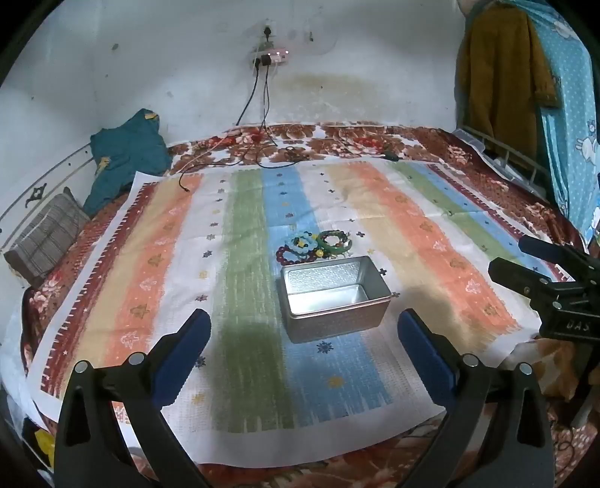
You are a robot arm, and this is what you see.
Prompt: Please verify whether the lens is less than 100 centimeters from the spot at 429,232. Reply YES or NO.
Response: YES

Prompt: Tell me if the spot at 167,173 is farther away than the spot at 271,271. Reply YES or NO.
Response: YES

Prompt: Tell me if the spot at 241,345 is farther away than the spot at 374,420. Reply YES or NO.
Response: YES

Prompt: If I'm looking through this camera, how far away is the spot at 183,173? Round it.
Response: 77 centimeters

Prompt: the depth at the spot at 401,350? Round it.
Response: 28 centimeters

